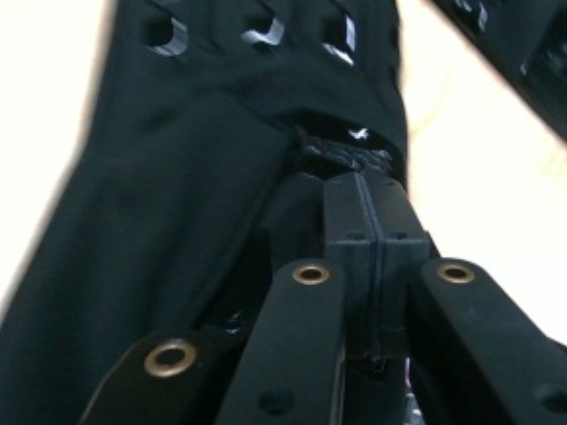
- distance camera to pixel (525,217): 13.3 cm.
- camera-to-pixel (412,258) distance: 8.1 cm.
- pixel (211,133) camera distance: 13.0 cm.
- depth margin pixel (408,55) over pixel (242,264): 4.3 cm.
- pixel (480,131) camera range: 14.5 cm.
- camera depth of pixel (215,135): 13.0 cm.
